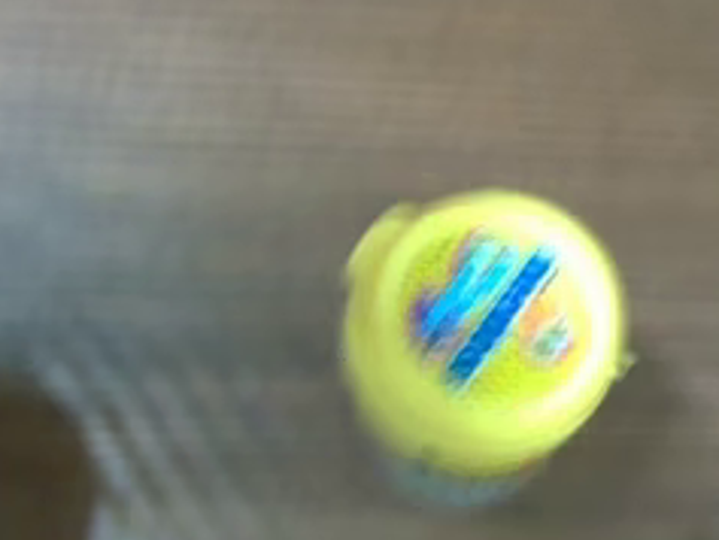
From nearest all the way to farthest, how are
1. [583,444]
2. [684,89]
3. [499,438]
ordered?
1. [499,438]
2. [583,444]
3. [684,89]

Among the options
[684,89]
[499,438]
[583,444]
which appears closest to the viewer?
[499,438]

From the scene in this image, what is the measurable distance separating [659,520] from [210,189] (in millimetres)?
164

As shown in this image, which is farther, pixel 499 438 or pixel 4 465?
pixel 4 465

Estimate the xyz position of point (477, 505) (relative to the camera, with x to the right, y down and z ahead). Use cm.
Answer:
(3.4, 6.6, 27.1)

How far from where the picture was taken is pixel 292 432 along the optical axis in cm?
28.0

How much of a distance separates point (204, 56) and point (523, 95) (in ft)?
0.33

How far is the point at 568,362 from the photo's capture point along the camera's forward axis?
0.19 metres

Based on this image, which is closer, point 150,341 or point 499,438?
point 499,438

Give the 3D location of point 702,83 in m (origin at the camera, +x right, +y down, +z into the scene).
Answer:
(0.114, -0.062, 0.317)

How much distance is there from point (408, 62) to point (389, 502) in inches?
5.53

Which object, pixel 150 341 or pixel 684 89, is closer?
pixel 150 341

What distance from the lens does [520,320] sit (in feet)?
0.63

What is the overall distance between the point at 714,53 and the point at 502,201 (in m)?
0.16

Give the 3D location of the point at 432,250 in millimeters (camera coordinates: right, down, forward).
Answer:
(15, -4, 197)

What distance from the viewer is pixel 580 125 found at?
0.31 m

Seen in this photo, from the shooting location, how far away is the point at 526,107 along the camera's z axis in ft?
1.03

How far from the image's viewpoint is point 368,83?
0.32 meters

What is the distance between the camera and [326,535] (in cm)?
26.9

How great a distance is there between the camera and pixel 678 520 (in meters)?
0.27

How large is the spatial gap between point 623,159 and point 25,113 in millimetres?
183

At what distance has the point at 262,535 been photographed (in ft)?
0.89

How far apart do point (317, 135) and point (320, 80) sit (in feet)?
0.06
